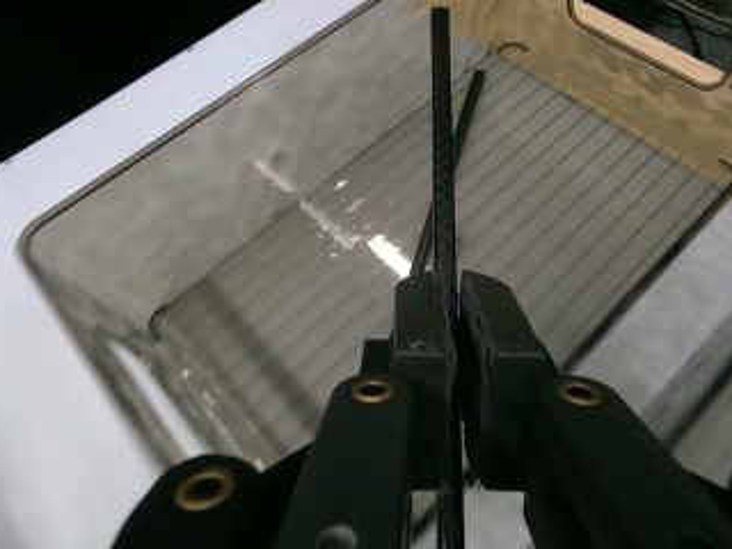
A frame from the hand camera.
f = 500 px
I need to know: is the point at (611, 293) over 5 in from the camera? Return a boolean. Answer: True
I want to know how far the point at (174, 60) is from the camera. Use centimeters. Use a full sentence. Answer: The range from the camera to the point at (174, 60) is 31.9 cm.
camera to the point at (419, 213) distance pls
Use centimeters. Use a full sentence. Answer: Relative to the camera, the point at (419, 213) sits at a depth of 23.9 cm.
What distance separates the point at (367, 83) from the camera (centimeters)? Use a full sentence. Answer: Looking through the camera, the point at (367, 83) is about 23.5 cm away.
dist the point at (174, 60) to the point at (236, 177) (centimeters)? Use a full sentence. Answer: Measured point to point, the point at (174, 60) and the point at (236, 177) are 15.2 cm apart.
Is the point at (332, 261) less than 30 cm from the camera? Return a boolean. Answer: True
